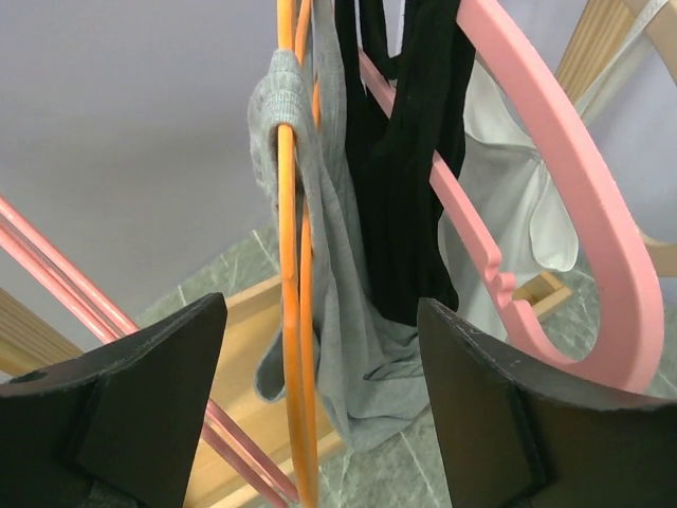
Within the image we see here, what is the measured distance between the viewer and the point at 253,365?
0.56 m

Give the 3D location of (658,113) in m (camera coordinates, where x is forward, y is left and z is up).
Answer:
(0.504, -0.396, 0.176)

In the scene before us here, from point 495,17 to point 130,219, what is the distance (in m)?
0.48

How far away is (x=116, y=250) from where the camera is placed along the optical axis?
1.720 ft

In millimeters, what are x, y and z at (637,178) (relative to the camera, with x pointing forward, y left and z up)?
(565, -414, 108)

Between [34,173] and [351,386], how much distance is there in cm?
37.7

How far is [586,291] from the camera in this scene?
2.048ft

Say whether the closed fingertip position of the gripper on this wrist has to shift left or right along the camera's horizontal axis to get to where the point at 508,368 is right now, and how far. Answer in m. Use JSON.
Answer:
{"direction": "right", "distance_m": 0.041}

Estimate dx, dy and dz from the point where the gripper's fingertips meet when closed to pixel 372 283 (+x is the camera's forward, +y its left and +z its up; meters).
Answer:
(0.300, -0.045, -0.011)

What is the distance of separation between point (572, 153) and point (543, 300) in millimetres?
493

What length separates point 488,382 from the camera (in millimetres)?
82

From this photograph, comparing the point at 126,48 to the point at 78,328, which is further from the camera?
the point at 78,328

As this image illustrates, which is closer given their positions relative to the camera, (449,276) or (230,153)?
(449,276)

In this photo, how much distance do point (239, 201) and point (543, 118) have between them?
560 millimetres

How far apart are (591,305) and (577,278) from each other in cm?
4.7

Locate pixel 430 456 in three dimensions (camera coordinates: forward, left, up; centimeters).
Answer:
(49.2, -11.1, -23.9)

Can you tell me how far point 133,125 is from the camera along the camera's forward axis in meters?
0.45

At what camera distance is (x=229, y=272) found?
65.2cm

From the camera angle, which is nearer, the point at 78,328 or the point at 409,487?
the point at 409,487

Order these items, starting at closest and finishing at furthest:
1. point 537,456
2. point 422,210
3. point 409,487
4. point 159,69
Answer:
point 537,456, point 422,210, point 159,69, point 409,487

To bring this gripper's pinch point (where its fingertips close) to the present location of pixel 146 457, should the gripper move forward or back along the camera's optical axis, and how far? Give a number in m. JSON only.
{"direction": "back", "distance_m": 0.058}

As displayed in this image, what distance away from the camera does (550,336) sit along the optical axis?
582mm

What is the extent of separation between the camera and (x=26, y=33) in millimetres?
334

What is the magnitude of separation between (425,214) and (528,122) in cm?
16.2

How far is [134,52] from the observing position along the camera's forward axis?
0.41 m

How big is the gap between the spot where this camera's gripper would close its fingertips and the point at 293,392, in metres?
0.03

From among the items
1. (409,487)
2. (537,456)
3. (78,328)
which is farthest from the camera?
(78,328)
